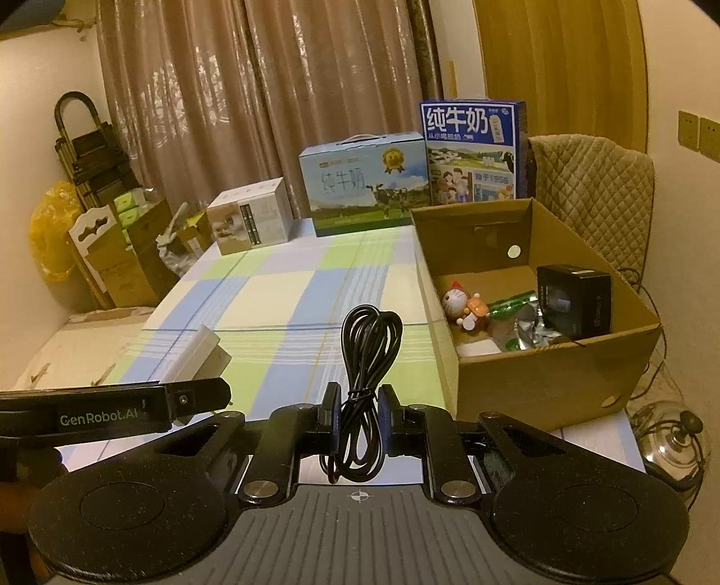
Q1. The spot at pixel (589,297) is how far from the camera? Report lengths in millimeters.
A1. 304 mm or so.

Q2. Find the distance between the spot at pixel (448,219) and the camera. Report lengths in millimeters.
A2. Approximately 501 mm.

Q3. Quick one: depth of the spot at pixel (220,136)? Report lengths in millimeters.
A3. Approximately 1494 mm.

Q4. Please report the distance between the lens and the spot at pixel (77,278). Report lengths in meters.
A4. About 1.219 m from the camera.

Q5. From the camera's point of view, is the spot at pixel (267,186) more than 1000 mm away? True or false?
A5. false

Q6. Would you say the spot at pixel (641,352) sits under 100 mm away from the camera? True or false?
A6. false

